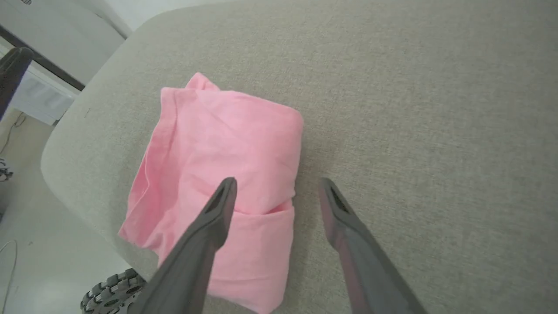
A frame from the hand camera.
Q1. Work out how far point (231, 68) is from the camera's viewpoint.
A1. It's about 29.7 centimeters away.

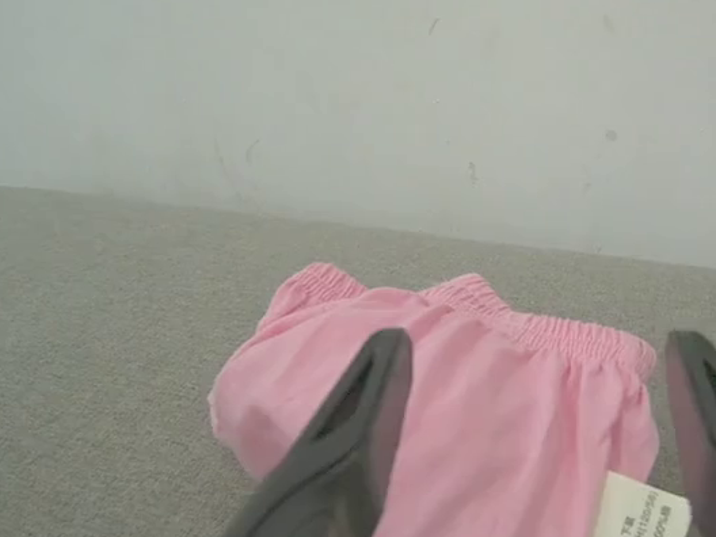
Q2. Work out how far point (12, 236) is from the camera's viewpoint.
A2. It's about 54.5 centimeters away.

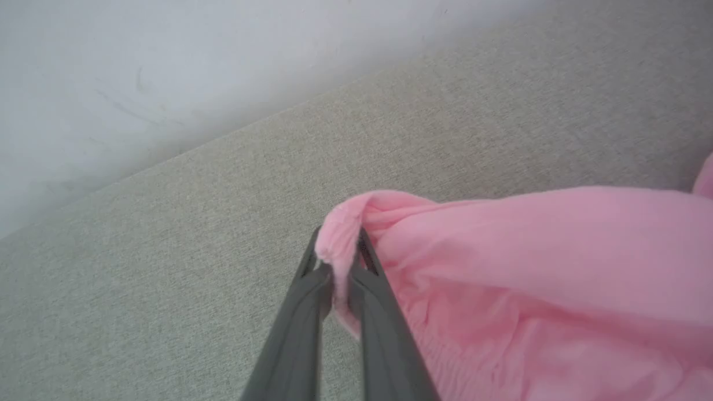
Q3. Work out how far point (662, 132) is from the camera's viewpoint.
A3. It's about 17.7 centimeters away.

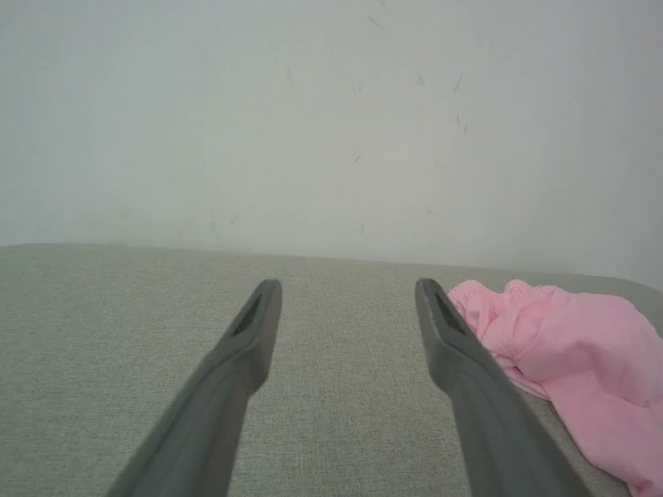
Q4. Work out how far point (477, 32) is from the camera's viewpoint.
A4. It's about 51.3 centimeters away.

